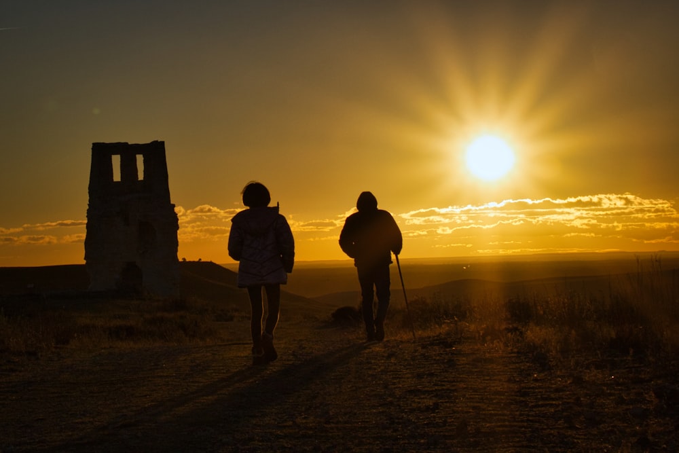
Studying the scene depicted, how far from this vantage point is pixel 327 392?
22.2 ft

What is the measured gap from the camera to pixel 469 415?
18.4 feet

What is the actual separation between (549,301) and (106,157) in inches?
1060

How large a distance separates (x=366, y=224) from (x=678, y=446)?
7.08m

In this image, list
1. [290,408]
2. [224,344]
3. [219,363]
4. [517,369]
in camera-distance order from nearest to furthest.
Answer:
[290,408] → [517,369] → [219,363] → [224,344]

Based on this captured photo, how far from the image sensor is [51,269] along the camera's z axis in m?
50.1

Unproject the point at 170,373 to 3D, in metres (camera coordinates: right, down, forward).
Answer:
(-1.98, 1.72, 8.27)

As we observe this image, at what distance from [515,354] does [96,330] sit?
31.4 feet

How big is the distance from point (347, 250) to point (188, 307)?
16.3m

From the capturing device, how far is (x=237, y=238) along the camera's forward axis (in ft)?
29.1

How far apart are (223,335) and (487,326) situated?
26.7 feet

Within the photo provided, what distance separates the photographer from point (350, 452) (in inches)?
188

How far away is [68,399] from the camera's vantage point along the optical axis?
22.6ft

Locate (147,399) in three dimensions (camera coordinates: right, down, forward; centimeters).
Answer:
(-183, 165, 671)

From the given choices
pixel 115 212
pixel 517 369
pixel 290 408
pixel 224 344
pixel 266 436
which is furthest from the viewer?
pixel 115 212

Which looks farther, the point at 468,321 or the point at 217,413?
the point at 468,321

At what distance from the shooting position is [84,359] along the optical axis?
9898mm

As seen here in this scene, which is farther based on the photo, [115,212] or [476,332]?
[115,212]

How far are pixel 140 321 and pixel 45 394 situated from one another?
11408mm

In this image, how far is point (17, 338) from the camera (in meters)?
11.2

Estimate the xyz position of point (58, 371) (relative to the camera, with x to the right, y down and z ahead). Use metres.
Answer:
(-3.48, 1.79, 8.74)

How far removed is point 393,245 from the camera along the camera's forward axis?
11.2 meters

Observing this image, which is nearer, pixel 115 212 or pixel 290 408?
pixel 290 408
